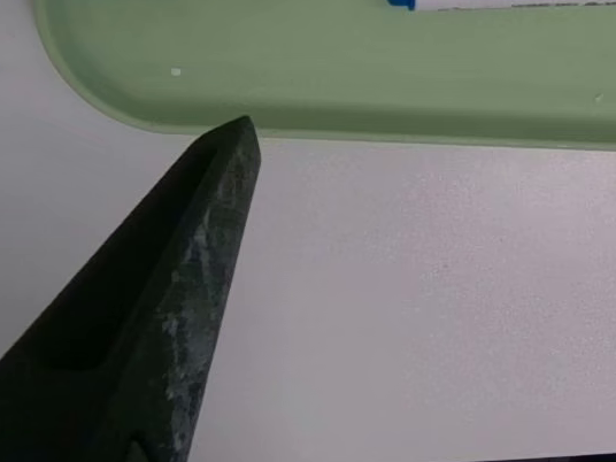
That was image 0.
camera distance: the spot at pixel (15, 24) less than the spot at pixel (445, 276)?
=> Yes
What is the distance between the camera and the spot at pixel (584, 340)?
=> 10.9 in
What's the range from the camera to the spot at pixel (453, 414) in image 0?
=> 11.5 in
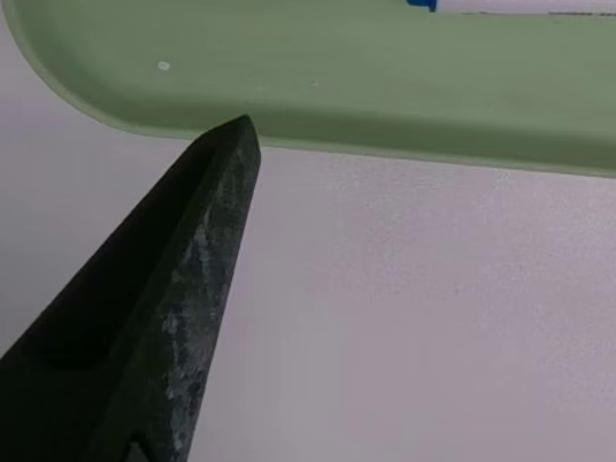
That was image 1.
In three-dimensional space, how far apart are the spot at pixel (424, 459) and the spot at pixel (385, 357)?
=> 1.9 in
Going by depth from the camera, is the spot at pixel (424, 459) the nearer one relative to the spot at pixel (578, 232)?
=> No
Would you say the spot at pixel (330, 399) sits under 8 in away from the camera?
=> No
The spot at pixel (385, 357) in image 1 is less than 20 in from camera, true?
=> Yes
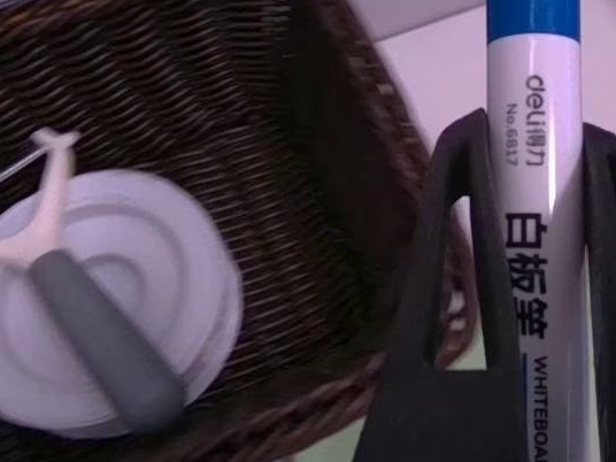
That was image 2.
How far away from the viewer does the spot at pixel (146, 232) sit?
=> 13.1 in
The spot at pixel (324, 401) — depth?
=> 10.0 in
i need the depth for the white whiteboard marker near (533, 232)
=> 4.2 in
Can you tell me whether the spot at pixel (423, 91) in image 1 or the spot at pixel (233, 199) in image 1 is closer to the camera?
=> The spot at pixel (233, 199) in image 1
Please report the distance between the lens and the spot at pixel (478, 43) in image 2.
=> 16.3 in
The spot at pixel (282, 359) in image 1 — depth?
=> 10.0 in
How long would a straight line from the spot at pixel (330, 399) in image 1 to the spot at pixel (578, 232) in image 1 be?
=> 4.0 in
